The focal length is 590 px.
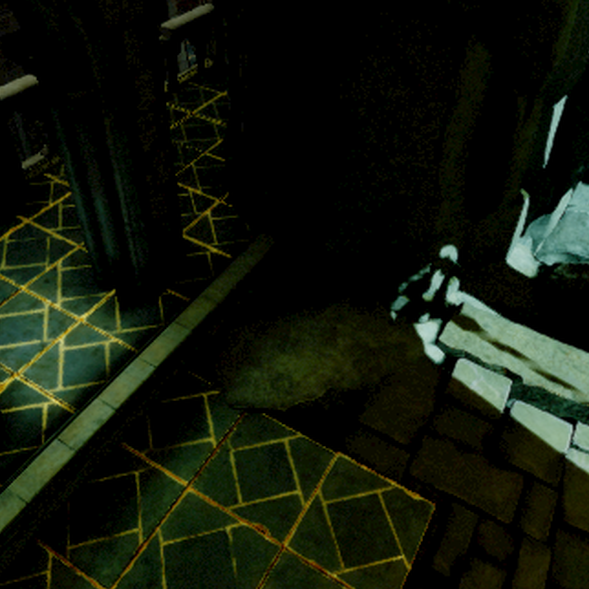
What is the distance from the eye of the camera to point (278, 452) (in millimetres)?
6549

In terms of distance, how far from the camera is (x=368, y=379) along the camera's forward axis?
7.28m

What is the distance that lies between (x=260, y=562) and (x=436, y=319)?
149 inches

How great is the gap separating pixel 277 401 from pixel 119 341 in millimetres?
2014

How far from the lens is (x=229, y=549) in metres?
5.84

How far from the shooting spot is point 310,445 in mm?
6617

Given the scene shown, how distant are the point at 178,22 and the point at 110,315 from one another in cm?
637

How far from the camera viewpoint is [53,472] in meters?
5.84

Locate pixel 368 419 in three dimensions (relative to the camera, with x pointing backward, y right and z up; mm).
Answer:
(-6931, 863, -1425)

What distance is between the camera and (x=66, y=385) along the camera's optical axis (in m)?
6.67

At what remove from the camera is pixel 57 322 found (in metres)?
7.29

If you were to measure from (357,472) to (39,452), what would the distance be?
3247 millimetres

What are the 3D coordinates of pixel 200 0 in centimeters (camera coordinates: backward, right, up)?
(-2247, -377, 1175)

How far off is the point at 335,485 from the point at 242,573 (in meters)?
1.24

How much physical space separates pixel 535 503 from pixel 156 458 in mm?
3998

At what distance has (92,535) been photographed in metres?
5.89

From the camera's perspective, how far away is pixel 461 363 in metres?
7.45

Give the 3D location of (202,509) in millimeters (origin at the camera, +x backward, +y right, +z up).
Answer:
(-6097, -917, -2115)
